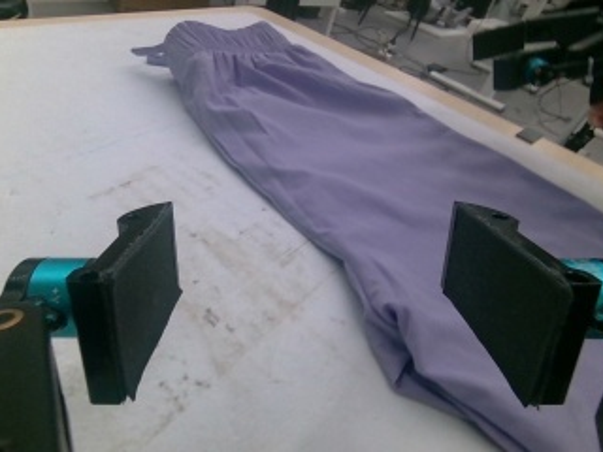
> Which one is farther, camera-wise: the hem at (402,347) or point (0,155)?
My answer is point (0,155).
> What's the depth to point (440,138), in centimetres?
About 35.5 centimetres from the camera.
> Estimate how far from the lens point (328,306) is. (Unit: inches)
Maybe 7.9 inches.
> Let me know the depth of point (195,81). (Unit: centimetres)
Estimated at 30.1 centimetres.
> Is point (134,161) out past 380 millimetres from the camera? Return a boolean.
false
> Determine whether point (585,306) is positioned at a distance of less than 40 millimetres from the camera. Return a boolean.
false
